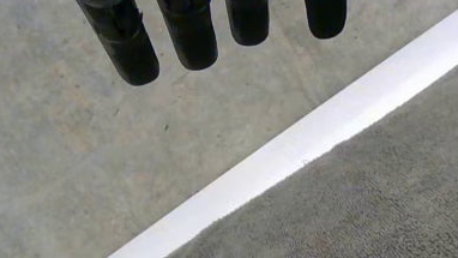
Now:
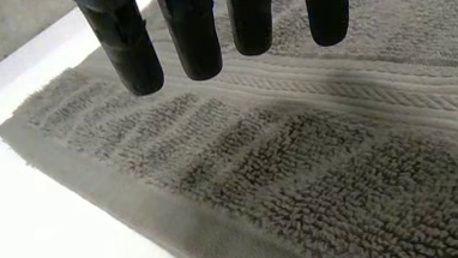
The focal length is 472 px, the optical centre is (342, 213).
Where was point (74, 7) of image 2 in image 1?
[255, 151]
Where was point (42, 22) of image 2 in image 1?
[228, 163]
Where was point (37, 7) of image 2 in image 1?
[227, 152]
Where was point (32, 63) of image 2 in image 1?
[221, 200]
